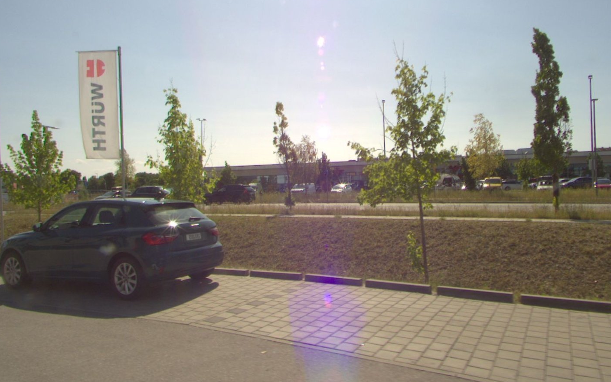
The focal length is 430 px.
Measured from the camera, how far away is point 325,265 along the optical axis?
1373 cm

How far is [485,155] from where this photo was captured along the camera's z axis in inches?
1440

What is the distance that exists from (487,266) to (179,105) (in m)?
10.8

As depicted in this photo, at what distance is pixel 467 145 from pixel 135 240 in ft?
119

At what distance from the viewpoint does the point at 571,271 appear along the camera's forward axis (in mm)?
10827

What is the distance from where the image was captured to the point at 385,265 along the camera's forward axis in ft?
42.8

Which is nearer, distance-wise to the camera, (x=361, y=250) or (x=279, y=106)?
(x=361, y=250)

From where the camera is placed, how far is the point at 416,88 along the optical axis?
10.3 meters

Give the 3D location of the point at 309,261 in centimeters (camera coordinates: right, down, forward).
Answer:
(14, 226, 1411)

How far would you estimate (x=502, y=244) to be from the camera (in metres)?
12.5

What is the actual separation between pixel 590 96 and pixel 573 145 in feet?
90.4

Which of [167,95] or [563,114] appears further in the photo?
[563,114]

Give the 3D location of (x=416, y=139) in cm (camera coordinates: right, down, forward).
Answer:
(266, -118, 1010)

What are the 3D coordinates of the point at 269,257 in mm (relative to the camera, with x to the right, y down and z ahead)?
(-1207, 2212, 14795)

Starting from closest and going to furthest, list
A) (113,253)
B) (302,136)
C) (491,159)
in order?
(113,253) < (491,159) < (302,136)

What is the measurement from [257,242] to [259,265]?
1.49 m

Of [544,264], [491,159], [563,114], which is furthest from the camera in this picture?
[491,159]

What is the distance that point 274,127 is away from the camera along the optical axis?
22729mm

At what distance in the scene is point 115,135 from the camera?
641 inches

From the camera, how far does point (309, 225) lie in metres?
16.2

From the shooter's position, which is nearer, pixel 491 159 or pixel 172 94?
pixel 172 94

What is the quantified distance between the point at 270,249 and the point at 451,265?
6245mm

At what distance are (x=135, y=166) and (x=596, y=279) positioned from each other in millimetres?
52488
